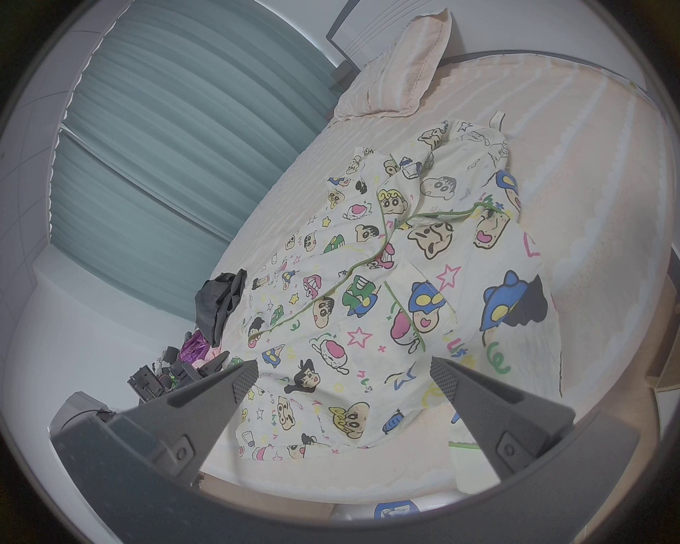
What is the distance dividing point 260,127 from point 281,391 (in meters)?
1.641

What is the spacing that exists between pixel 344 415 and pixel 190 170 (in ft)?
6.035

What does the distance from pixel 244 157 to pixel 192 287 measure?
1.614 metres

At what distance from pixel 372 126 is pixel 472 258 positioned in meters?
0.544

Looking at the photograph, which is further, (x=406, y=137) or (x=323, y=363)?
(x=406, y=137)

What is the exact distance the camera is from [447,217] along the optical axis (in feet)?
0.499

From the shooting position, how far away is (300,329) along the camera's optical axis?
0.873 feet

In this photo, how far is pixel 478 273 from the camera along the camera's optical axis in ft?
0.361

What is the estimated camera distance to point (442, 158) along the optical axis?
207mm

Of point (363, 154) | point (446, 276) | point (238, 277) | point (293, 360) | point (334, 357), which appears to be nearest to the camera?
point (446, 276)

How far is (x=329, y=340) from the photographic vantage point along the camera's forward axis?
0.219m

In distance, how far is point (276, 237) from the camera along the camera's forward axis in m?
0.526

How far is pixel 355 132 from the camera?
53.2cm

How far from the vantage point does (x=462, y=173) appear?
0.183 metres

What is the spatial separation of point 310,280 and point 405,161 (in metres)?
0.228

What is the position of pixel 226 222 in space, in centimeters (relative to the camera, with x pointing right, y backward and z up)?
(-105.3, -149.7, 46.4)

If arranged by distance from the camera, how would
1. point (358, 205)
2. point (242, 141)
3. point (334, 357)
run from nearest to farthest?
point (334, 357) → point (358, 205) → point (242, 141)

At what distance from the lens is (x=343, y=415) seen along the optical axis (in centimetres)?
15.1

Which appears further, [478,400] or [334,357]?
[334,357]

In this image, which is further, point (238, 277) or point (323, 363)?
point (238, 277)

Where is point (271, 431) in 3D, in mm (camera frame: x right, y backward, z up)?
(-102, -209, -237)

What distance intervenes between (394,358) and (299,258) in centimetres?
27.5

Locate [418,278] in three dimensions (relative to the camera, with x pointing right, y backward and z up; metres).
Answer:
(0.078, -0.172, -0.005)
